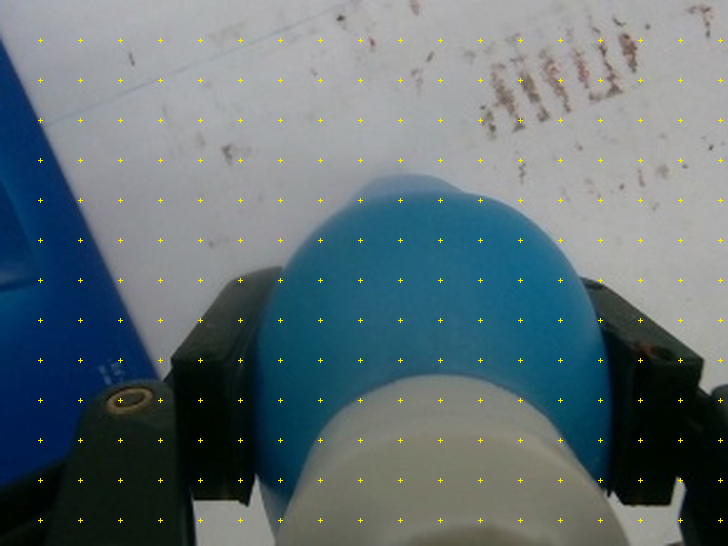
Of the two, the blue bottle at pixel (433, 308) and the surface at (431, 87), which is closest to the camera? The blue bottle at pixel (433, 308) sits closer.
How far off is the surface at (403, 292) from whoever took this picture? It's about 7.4 cm away.
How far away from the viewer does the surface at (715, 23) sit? The depth is 19.1 cm.
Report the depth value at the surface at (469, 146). It's about 19.9 cm away.
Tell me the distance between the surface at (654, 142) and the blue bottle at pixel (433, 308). About 17.5 cm.
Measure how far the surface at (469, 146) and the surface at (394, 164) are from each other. Just about 3.1 cm.
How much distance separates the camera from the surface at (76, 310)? Close to 18.9 cm.
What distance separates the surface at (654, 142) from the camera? Maybe 19.8 cm.
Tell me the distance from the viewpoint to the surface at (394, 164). The depth is 20.1 cm.
